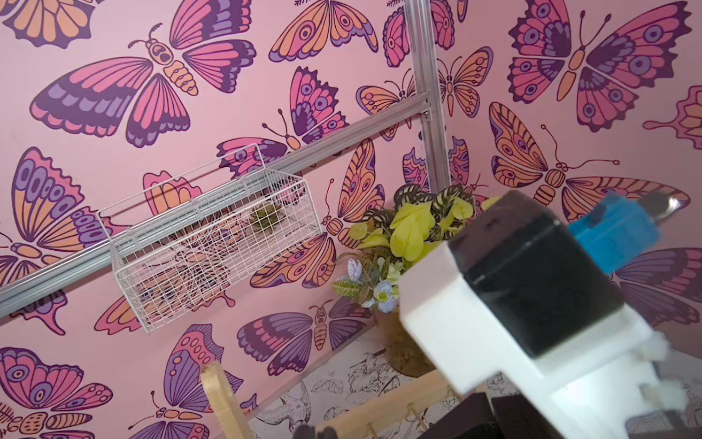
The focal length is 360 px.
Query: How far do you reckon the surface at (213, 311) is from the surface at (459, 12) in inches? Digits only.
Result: 27.6
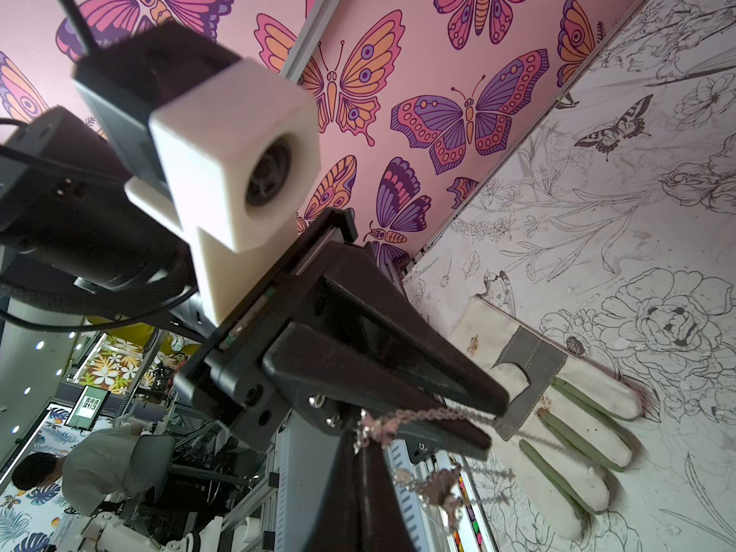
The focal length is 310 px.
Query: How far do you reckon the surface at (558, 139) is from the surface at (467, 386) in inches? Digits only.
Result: 20.8
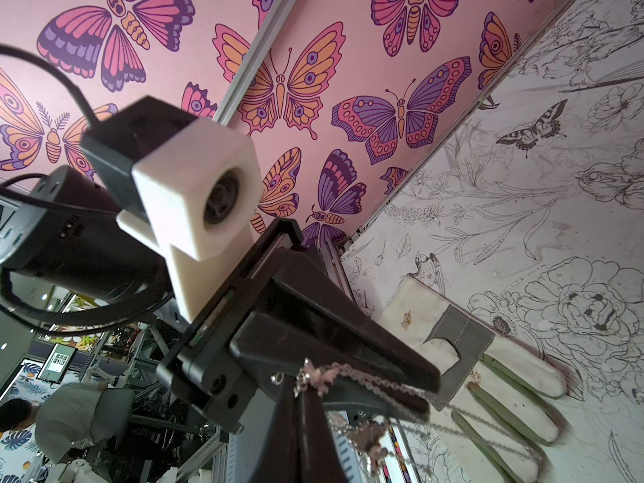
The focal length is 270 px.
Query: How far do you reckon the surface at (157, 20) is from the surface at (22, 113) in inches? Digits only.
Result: 12.4
